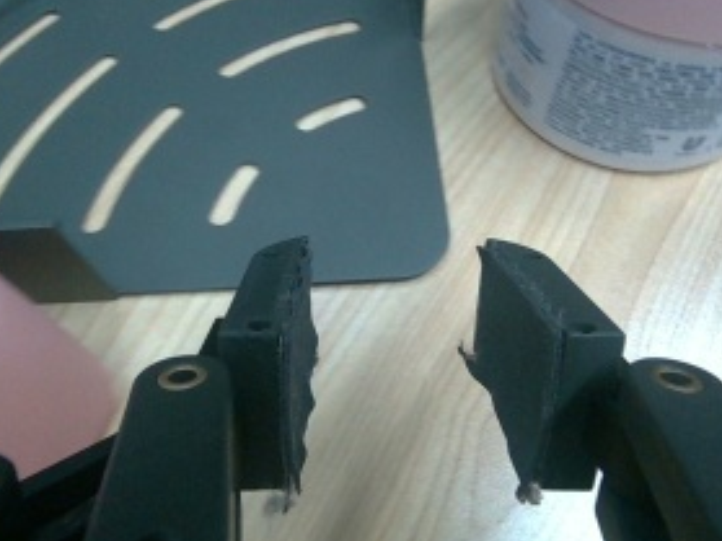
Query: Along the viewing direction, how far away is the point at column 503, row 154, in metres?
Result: Roughly 0.187 m from the viewpoint.
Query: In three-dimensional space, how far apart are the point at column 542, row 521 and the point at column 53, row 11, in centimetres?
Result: I'd say 25.4 cm.
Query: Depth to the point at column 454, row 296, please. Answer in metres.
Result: The camera is 0.163 m from the point at column 454, row 296.
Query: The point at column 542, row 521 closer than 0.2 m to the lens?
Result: Yes.
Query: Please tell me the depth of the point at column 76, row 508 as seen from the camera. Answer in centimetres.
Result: Looks like 6.4 cm.
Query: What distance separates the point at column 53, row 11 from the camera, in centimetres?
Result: Roughly 22.5 cm.
